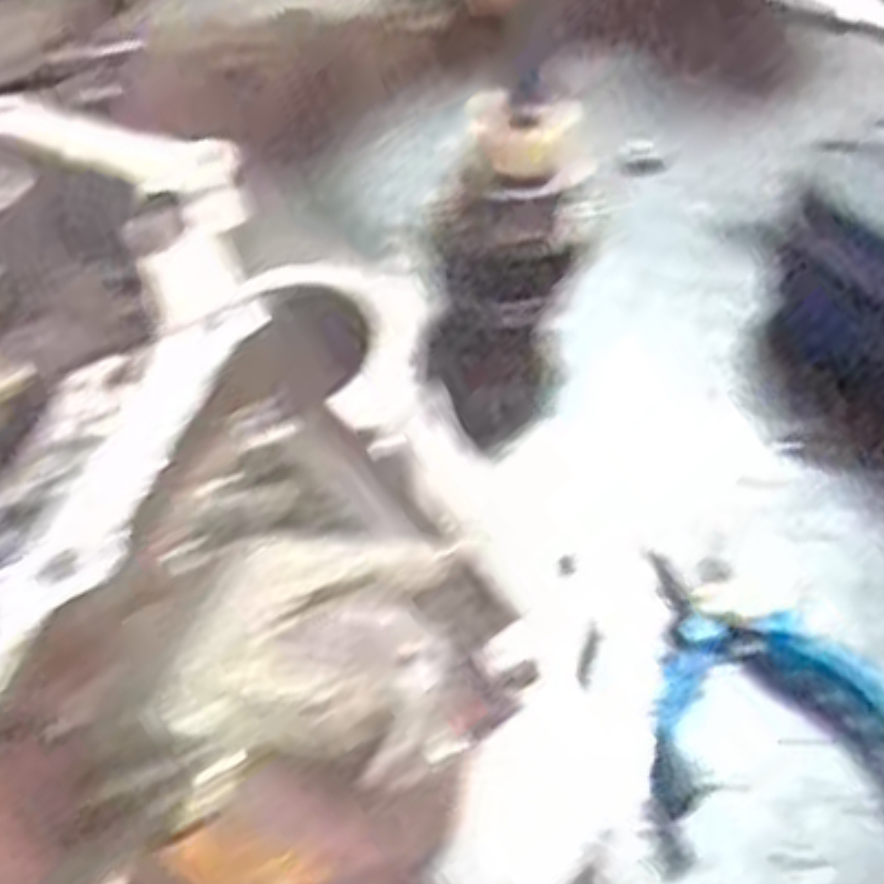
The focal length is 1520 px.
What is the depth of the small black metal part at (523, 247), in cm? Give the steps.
Endpoints: (574, 100), (475, 449)
True span ≈ 16.4 cm
Span in pixels = √((574 − 475)² + (449 − 100)²) = 363 px
Depth = focal length × true span ÷ span in pixels = 1520 × 16.4 ÷ 363 = 68.7 cm
